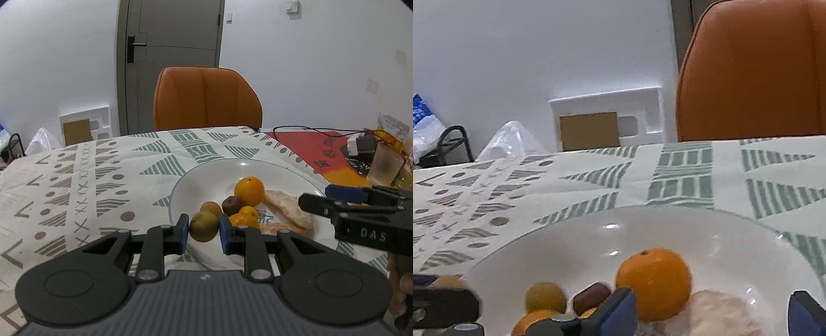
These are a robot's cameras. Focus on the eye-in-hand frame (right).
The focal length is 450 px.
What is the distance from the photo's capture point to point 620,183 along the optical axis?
0.43 m

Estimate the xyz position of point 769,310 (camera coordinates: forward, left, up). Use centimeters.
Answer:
(20.6, -7.3, -7.1)

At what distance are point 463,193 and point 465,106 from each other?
1.59 metres

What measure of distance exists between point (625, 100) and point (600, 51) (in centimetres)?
21.6

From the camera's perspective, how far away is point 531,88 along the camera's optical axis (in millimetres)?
1853

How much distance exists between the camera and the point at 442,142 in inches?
76.04

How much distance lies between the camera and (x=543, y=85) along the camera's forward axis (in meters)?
1.83

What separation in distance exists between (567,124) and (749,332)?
1.67 metres

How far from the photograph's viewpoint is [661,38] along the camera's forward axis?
1.64 metres

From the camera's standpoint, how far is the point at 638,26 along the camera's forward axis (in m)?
1.65

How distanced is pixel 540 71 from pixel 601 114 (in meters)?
0.32

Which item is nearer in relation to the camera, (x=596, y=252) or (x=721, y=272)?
(x=721, y=272)

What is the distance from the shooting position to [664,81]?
170.1cm

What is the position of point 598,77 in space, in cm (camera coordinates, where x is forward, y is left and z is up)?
(176.3, 9.0, 35.7)

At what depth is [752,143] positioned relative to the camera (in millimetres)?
471

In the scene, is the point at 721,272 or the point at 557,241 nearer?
the point at 721,272

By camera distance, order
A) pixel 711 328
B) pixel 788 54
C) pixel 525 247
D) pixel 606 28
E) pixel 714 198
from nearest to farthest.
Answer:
pixel 711 328 → pixel 525 247 → pixel 714 198 → pixel 788 54 → pixel 606 28

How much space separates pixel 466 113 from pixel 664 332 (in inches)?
75.79

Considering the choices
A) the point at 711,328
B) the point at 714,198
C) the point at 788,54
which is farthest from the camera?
the point at 788,54

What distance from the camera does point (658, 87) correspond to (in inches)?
67.51

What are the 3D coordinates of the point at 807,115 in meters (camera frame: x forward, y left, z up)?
(0.693, -0.309, 0.090)

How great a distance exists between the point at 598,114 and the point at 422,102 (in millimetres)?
922
